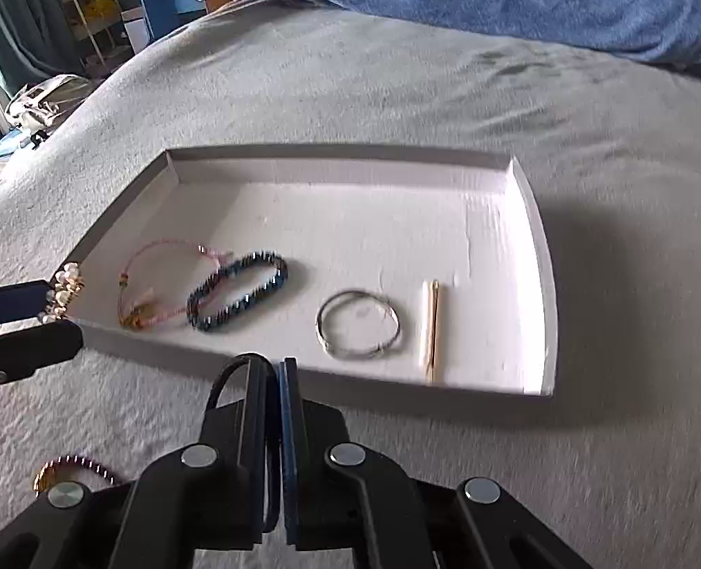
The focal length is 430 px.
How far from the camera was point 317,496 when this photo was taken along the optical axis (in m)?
0.071

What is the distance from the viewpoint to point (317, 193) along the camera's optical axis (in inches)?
12.76

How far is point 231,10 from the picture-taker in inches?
29.44

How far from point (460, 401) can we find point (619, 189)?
27.9 cm

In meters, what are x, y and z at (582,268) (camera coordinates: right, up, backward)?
(0.161, 0.009, -0.261)

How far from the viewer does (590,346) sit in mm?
219

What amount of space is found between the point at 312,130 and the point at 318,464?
0.382 m

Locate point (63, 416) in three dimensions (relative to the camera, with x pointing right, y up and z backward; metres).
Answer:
(-0.163, -0.080, -0.198)

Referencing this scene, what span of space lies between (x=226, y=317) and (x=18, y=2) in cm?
200.5

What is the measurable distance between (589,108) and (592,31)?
38.6 cm

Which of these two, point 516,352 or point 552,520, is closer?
point 552,520

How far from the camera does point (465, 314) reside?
238mm

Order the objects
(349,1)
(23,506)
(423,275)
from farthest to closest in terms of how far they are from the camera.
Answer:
(349,1), (423,275), (23,506)

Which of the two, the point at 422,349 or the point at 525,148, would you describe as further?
the point at 525,148

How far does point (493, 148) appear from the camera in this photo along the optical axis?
37.1 cm

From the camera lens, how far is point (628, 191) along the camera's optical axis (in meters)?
0.319

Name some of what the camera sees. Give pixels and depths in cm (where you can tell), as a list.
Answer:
- black hair tie (223, 379)
- white shallow tray (547, 302): 20.3 cm
- round pearl hair clip (66, 282): 15.8 cm

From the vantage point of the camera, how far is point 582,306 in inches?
9.43
